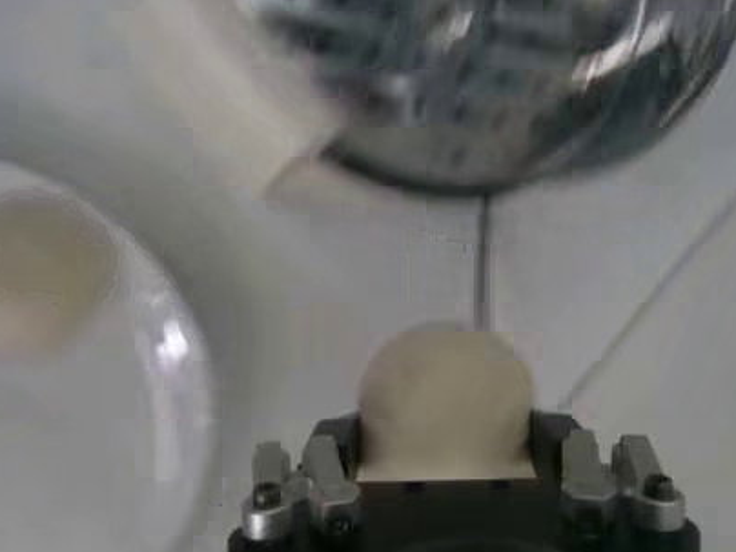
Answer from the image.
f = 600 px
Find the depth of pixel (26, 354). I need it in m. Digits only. 0.375
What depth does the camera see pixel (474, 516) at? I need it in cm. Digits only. 15.5
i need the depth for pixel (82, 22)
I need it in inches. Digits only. 15.3
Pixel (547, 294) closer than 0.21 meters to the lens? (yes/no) No
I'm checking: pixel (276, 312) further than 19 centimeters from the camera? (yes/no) Yes
